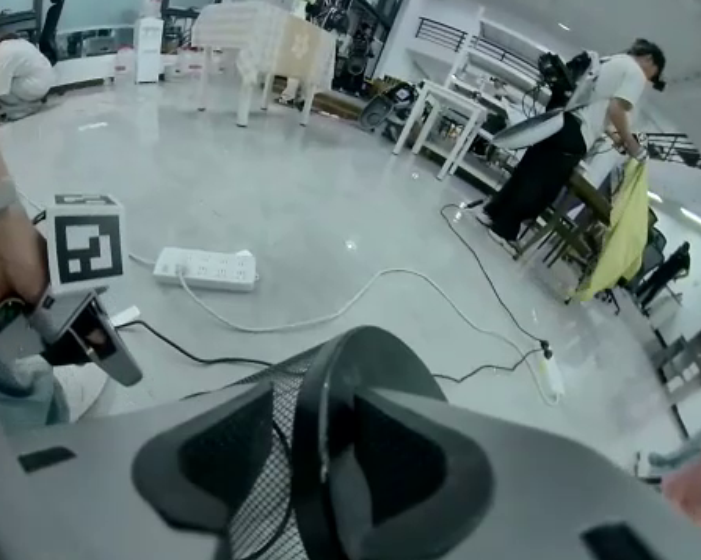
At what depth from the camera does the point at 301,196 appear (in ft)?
2.921

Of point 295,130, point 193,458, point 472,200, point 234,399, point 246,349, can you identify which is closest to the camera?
point 193,458

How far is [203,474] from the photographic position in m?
0.059

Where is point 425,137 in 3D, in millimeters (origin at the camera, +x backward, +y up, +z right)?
(-2626, 1736, 963)

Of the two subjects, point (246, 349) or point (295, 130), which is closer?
point (246, 349)

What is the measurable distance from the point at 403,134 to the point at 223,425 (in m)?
2.561

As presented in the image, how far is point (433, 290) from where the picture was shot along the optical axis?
78.5cm

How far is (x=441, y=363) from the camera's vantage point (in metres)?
0.584

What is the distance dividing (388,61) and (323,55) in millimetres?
5120

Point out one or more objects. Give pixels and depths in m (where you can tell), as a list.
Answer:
- black wire-mesh cylindrical wastebasket (273, 535)
- white power strip (207, 267): 0.466 m

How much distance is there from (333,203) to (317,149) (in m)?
0.709

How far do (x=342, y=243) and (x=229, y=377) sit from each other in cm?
52.9

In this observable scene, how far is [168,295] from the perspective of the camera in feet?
1.349

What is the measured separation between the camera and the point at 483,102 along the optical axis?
2.209m

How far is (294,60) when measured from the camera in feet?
3.986

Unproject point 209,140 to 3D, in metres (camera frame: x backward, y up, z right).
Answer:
(-1.003, 0.747, -0.728)

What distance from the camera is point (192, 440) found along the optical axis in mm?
55

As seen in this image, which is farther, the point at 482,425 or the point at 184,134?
the point at 184,134
